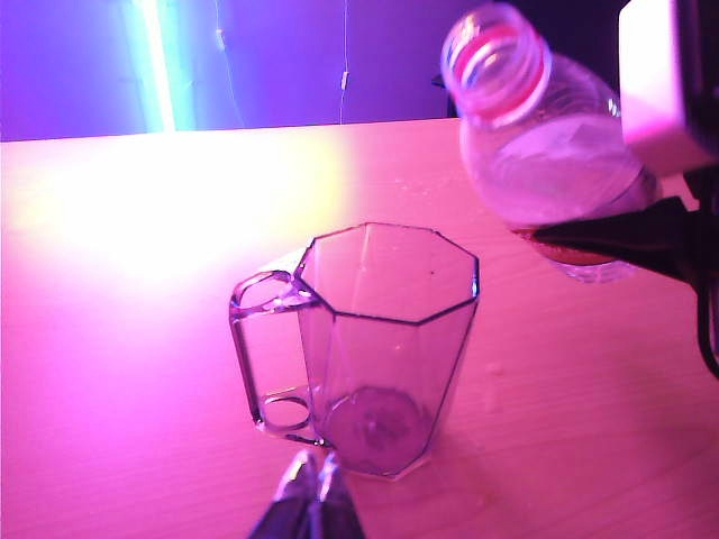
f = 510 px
Q1. How much must you move, and which ways, to put your fingers on the bottle seen at (539, 147)? (Unit: millimeters) Roughly is fine.
A1. 73 millimeters right; 26 millimeters up; 129 millimeters forward

Q2. Along the approach axis only, how far from the fingertips to the mug seen at (388, 336)? (Unit: millimeters) Roughly is fine.
A2. 89 millimeters

Q3. Would the gripper have to move left or right to meet the mug seen at (388, 336)?
A3. right

